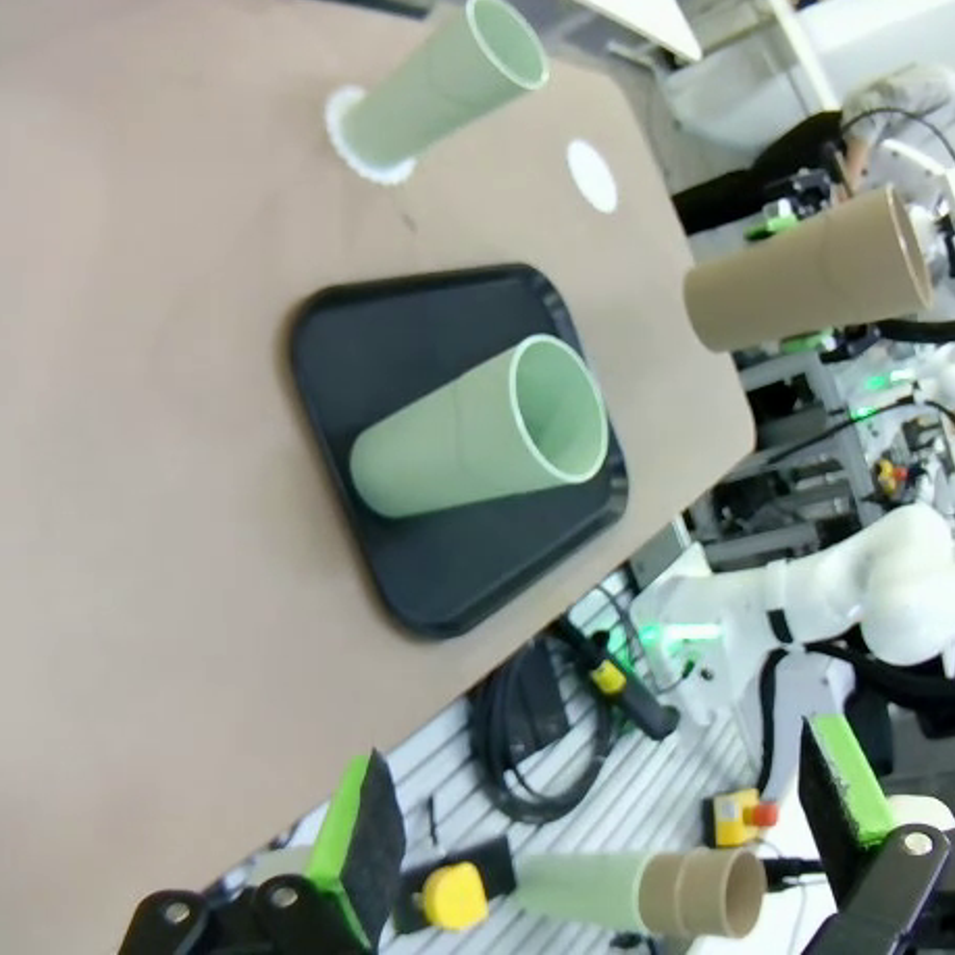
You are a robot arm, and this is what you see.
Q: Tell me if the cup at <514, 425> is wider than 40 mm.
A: yes
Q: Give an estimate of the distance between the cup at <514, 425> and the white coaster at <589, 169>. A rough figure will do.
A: approx. 605 mm
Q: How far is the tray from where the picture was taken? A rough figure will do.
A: approx. 547 mm
